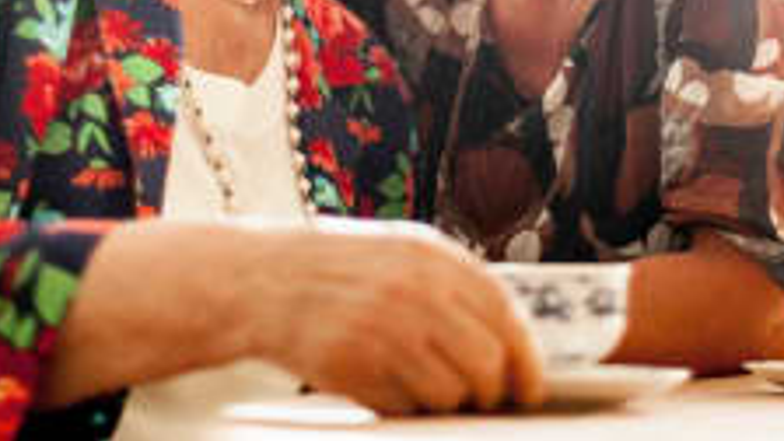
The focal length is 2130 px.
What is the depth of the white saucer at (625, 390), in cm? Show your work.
Endpoints: (544, 386), (687, 382)
True size ≈ 7.2 cm
Apparent size = √((687 − 544)² + (386 − 382)²) = 143 px
Distance from the camera = focal length × true size ÷ apparent size = 2130 × 7.2 ÷ 143 = 107.2 cm
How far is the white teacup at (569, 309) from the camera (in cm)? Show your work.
Endpoints: (491, 269), (630, 270)
True size ≈ 6.8 cm
Apparent size = √((630 − 491)² + (270 − 269)²) = 139 px
Distance from the camera = focal length × true size ÷ apparent size = 2130 × 6.8 ÷ 139 = 104.2 cm
